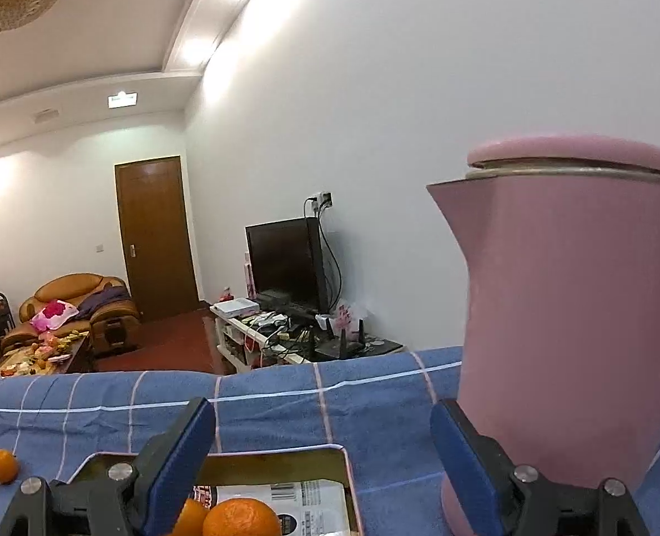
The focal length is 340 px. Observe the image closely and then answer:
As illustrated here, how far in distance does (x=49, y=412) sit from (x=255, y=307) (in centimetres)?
188.9

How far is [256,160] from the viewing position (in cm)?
230.2

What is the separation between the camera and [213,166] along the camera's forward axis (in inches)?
125.30

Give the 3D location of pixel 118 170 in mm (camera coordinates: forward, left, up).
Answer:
(3676, 2689, 1348)

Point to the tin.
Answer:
(356, 490)

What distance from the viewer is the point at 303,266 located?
1641mm

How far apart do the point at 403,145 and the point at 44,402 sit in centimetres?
127.2

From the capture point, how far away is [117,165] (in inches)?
144.36

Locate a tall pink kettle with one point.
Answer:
(578, 352)

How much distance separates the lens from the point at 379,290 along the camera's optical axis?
1445 millimetres

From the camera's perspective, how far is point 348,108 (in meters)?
1.421

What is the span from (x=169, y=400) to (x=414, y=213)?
43.58 inches

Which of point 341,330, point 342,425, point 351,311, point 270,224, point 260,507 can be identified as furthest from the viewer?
point 270,224

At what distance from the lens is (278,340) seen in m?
1.518

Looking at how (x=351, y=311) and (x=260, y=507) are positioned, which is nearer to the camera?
(x=260, y=507)

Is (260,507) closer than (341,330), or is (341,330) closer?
(260,507)

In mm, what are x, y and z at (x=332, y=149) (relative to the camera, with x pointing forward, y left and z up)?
(1577, -13, 572)

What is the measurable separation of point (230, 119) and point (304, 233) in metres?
1.694

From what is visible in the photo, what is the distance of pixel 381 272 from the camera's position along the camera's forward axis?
4.667 feet
